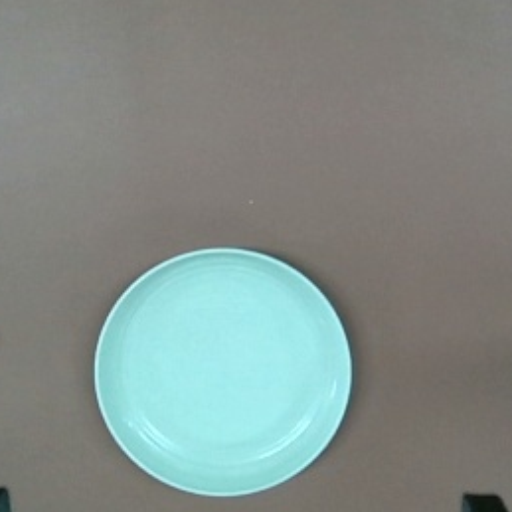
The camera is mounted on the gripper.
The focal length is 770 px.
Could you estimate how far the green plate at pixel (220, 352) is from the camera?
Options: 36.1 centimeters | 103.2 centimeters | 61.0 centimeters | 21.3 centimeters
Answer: 61.0 centimeters
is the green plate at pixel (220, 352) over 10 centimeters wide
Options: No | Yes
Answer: Yes
